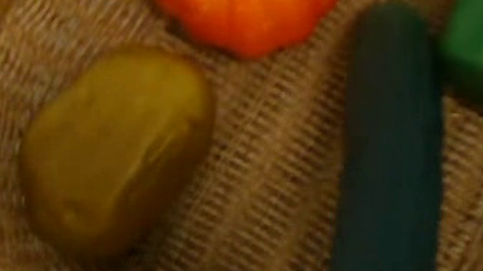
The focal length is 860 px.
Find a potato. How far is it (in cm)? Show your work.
Position in the image: (111, 151)
Edges: (44, 238), (178, 59)
Size in pixels = sqrt((178 - 44)^2 + (238 - 59)^2) = 224 px
Physical size ≈ 8.9 cm
Distance from the camera = focal length * physical size / size in pixels = 860 * 8.9 / 224 = 34.2 cm
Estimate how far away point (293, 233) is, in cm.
37.8
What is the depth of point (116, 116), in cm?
34.1
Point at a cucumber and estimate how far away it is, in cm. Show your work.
Position in the image: (387, 215)
Edges: (337, 215), (439, 223)
Size in pixels = sqrt((439 - 337)^2 + (223 - 215)^2) = 102 px
Physical size ≈ 3.7 cm
Distance from the camera = focal length * physical size / size in pixels = 860 * 3.7 / 102 = 31.2 cm
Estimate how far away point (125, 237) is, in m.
0.348
